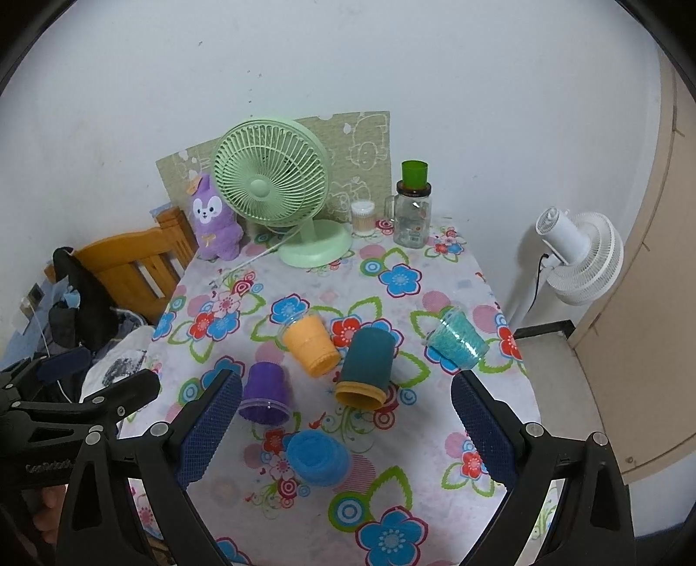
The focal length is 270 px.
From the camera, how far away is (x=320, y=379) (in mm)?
389

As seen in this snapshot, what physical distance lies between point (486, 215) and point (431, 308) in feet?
1.370

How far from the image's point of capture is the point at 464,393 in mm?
100

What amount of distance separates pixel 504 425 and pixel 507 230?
816 millimetres

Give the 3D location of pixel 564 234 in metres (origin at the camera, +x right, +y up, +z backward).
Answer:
(0.556, 0.161, -0.497)

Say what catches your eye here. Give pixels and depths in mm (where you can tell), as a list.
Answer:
- orange cup (311, 344): 369 mm
- flowered tablecloth (391, 500): 258 mm
- purple cup (265, 394): 309 mm
- clear turquoise cup (456, 341)
- dark teal cup (366, 368): 336 mm
- blue cup (318, 457): 242 mm

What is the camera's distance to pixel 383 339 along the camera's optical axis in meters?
0.370

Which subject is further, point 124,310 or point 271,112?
point 124,310

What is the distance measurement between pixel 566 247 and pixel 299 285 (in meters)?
0.680

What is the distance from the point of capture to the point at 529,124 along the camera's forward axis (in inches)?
18.06

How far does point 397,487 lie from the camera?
269mm

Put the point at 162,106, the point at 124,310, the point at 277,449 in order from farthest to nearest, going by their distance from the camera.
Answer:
the point at 124,310, the point at 162,106, the point at 277,449

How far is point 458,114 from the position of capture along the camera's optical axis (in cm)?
47.4

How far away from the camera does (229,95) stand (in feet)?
1.401

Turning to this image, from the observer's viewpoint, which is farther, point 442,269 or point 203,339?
point 442,269

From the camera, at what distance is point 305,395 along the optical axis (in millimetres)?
373

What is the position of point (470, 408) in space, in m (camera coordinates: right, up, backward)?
(0.050, -0.044, -0.093)

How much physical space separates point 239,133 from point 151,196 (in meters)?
0.462
